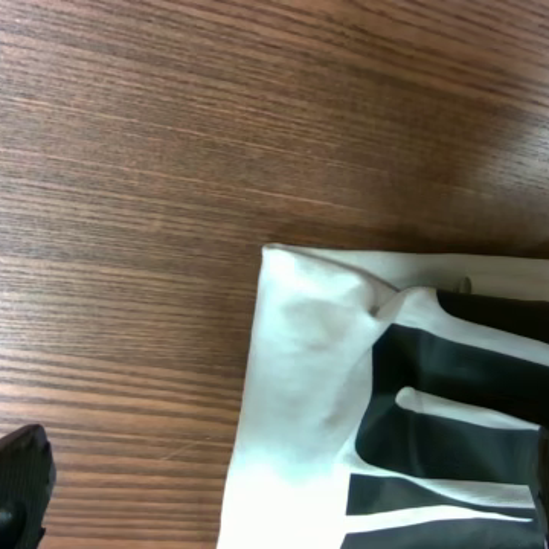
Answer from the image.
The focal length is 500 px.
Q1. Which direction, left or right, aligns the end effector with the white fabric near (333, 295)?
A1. Right.

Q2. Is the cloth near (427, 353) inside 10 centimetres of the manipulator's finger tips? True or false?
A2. True.

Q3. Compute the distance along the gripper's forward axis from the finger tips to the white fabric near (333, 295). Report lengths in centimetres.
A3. 7.2 centimetres.

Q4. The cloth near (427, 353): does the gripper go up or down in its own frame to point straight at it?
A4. Down.

